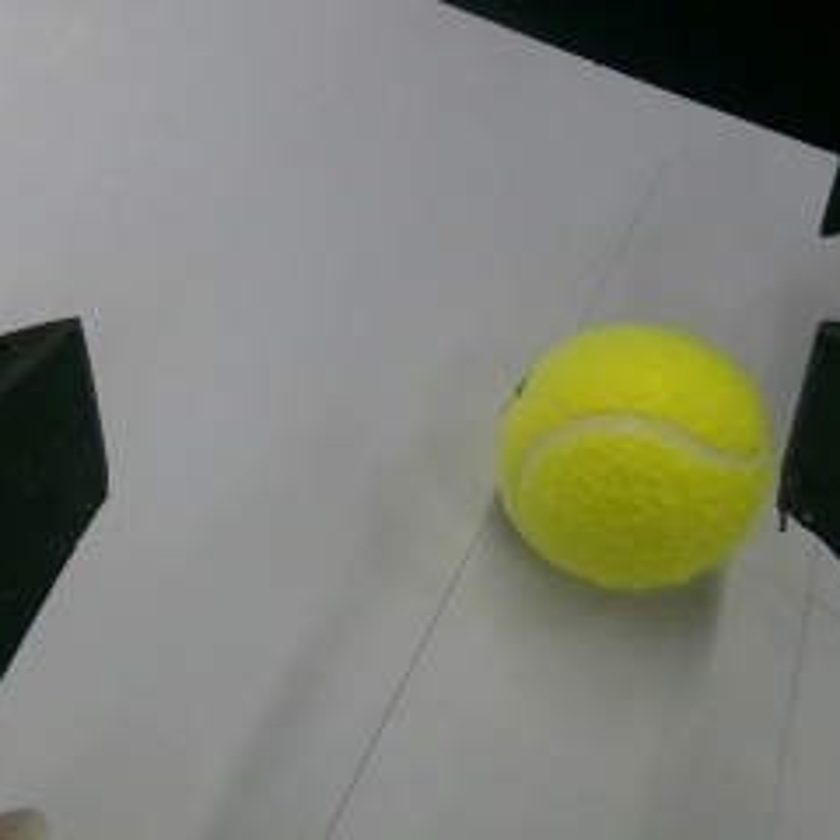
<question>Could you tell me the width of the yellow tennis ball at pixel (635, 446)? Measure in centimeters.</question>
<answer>6.2cm.</answer>
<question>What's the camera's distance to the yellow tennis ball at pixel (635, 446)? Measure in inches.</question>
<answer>6.5in.</answer>
